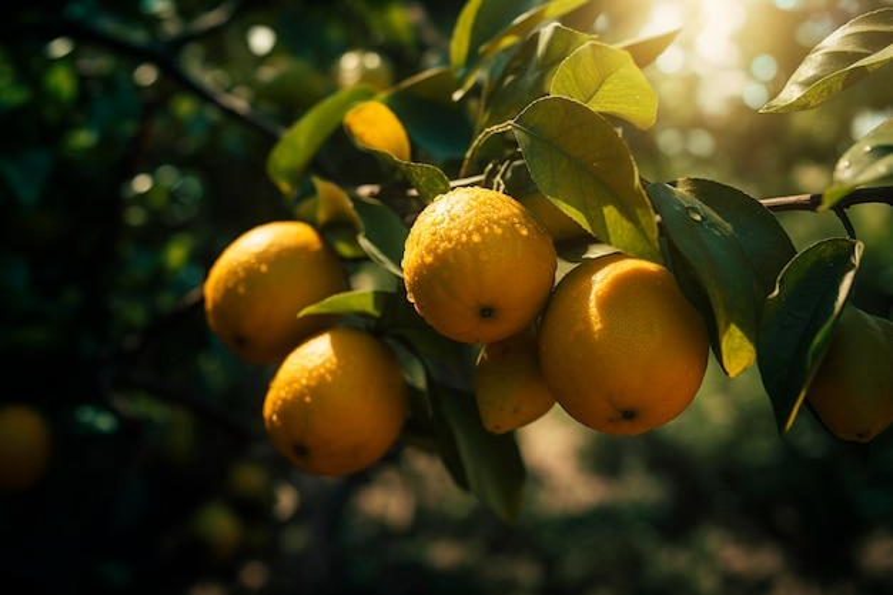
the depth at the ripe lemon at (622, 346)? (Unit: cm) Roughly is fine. About 46 cm
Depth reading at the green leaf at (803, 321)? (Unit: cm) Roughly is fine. About 44 cm
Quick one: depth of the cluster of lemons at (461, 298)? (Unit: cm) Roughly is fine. About 46 cm
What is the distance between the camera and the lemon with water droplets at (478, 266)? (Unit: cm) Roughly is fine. About 46 cm
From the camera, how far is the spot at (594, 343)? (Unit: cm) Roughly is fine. About 46 cm
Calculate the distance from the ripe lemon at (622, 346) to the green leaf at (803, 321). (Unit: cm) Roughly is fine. About 7 cm
